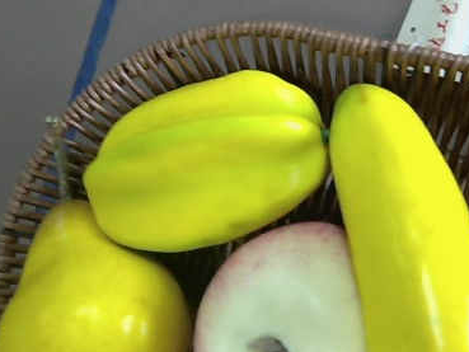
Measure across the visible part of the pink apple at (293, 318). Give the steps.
Real size ≈ 5.6 cm
Edges: (197, 318), (360, 318)
Apparent size = 360 - 197 = 163 px
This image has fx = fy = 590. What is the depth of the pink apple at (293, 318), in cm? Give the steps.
Distance = focal length * real size / apparent size = 590 * 5.6 / 163 = 20.3 cm
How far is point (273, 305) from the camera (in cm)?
19.3
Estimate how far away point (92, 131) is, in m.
0.269
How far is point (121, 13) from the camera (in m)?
0.322
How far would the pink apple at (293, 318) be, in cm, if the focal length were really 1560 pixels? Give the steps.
Distance = focal length * real size / apparent size = 1560 * 5.6 / 163 = 53.6 cm
